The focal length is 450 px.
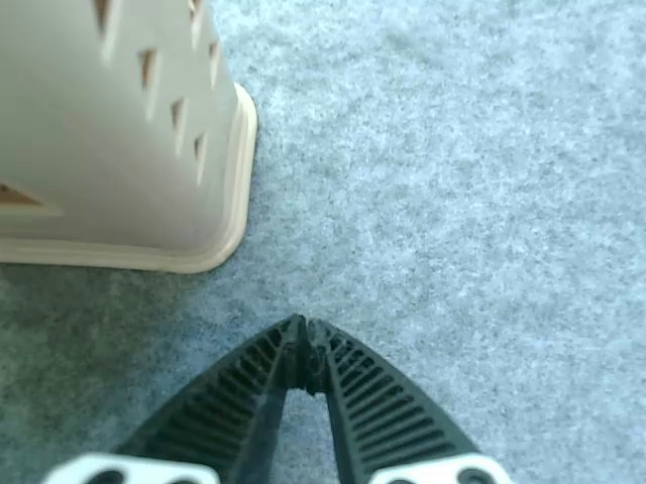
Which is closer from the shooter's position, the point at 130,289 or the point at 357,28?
the point at 130,289

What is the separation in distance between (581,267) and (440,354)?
5.8cm

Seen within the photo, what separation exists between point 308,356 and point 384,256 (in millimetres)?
53

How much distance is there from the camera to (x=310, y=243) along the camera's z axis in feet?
0.52

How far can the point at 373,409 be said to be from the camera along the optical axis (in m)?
0.09

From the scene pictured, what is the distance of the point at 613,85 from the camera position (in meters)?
0.17

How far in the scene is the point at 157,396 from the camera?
145mm

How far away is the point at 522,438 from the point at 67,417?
0.468 feet

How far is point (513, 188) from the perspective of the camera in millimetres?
164

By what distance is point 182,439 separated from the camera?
3.18 inches

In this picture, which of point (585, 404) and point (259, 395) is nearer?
point (259, 395)

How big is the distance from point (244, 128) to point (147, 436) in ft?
0.36

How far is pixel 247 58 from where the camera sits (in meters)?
0.18

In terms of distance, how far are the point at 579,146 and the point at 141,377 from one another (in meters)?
0.17

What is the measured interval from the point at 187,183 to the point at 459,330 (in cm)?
9.8

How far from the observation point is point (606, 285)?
0.507ft

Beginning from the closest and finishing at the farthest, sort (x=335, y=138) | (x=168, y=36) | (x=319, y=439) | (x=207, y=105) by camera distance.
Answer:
(x=168, y=36)
(x=207, y=105)
(x=319, y=439)
(x=335, y=138)

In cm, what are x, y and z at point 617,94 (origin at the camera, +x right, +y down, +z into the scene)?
(10.7, -5.6, 17.3)

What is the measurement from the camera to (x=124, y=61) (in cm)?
6.9

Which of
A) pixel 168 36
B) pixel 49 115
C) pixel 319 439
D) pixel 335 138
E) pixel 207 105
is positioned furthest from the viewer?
pixel 335 138

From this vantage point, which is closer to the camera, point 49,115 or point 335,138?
point 49,115

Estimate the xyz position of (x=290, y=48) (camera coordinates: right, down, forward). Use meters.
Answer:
(-0.018, -0.076, 0.179)

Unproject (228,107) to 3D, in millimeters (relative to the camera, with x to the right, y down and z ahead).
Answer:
(-34, -43, 146)
